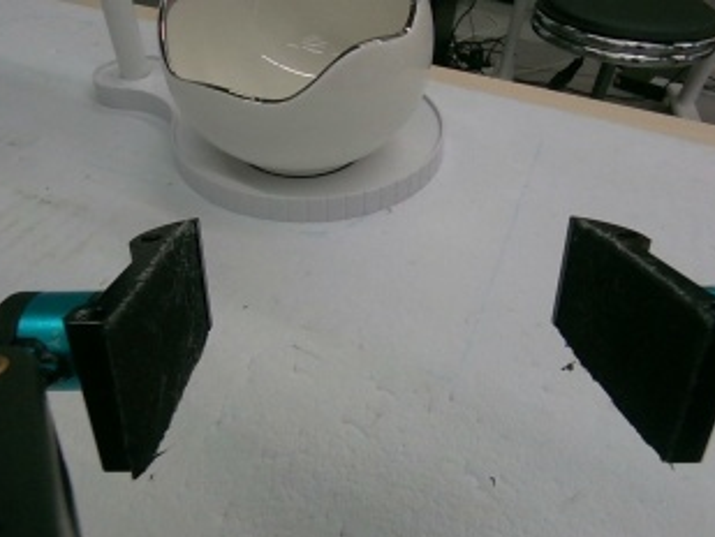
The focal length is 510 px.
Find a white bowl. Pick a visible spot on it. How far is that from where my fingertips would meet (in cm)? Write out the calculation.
Where the fingertips would meet: at (381, 306), depth ≈ 11.2 cm
White bowl: at (329, 109), depth ≈ 21.6 cm
Forward = object depth − fingertip depth = 21.6 − 11.2 = 10.4 cm
Right of the fingertips ≈ -1.4 cm
Down from the fingertips ≈ -7.8 cm
Straight-line distance = √(forward² + right² + down²) = √(10.4² + (-1.4)² + (-7.8)²) = 13.1 cm
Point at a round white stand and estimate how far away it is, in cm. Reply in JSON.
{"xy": [362, 190], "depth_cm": 26.1}
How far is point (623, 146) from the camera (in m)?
0.323
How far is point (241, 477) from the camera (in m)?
0.168
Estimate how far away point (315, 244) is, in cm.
25.0
